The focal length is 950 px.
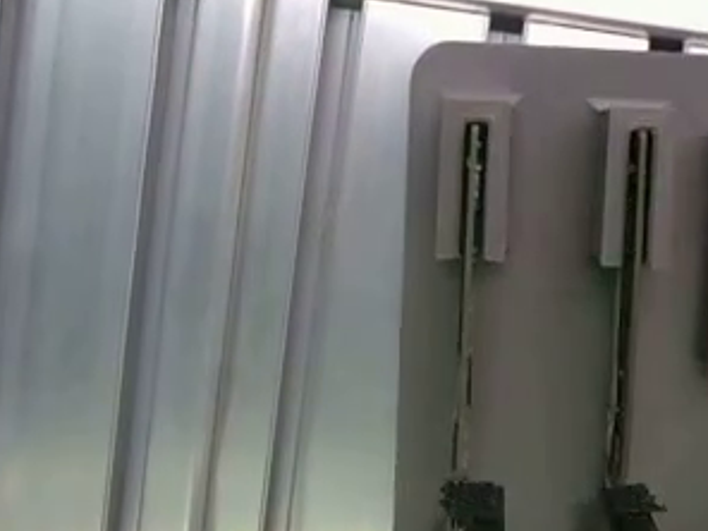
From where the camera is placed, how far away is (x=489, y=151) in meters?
0.202

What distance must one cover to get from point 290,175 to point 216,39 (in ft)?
0.125

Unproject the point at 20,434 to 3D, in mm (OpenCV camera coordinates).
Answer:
(-83, 43, 257)

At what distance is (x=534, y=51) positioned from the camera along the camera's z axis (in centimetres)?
22.0

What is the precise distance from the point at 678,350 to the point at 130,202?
0.140m

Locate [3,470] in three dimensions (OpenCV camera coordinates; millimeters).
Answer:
(-88, 52, 259)

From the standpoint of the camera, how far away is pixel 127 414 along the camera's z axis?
25.3 centimetres

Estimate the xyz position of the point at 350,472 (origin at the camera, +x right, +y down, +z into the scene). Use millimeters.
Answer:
(0, 52, 244)

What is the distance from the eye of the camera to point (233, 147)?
9.48 inches

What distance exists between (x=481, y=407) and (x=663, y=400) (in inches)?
1.74

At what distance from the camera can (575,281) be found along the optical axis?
0.728ft

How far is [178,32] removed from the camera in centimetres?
24.0

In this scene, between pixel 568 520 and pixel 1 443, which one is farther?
pixel 1 443

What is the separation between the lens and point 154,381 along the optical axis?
251 millimetres

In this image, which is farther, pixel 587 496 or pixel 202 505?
pixel 202 505

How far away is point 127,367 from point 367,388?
6.1 centimetres

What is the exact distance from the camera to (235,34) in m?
0.237

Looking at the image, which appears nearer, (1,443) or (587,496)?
(587,496)

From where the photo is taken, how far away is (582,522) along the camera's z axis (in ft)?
0.745

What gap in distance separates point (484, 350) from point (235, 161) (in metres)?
0.077

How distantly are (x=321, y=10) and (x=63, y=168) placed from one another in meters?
0.075
